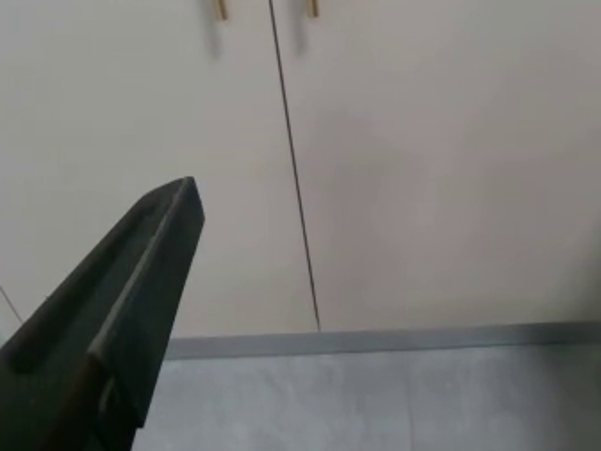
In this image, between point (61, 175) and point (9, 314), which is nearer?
point (61, 175)

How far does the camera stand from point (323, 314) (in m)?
0.811

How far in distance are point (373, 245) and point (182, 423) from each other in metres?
0.404

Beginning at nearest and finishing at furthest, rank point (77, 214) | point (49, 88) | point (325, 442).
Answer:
point (49, 88)
point (77, 214)
point (325, 442)

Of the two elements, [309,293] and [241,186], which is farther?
[309,293]

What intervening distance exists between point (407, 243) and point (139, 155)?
1.077 feet

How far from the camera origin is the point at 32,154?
0.677m

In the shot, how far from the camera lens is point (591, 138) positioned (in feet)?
1.991

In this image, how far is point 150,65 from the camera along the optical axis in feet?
1.967

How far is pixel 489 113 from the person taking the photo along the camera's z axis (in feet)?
1.971

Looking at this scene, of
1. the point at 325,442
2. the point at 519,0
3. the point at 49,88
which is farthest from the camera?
the point at 325,442

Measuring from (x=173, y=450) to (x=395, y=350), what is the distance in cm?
35.6

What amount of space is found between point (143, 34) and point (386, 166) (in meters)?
0.282

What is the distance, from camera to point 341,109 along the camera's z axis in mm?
613

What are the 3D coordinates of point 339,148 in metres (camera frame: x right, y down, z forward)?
(0.044, -0.084, 0.643)

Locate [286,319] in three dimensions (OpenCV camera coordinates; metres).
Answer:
(-0.019, 0.132, 0.823)

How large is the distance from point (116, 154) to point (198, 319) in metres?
0.272

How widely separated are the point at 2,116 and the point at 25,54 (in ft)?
0.274

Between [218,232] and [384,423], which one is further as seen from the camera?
[384,423]

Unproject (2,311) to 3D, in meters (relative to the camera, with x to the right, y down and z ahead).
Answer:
(-0.399, 0.116, 0.840)

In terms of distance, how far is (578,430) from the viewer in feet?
2.545

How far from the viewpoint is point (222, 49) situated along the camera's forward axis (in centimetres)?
58.2

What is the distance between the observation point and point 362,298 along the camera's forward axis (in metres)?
0.786
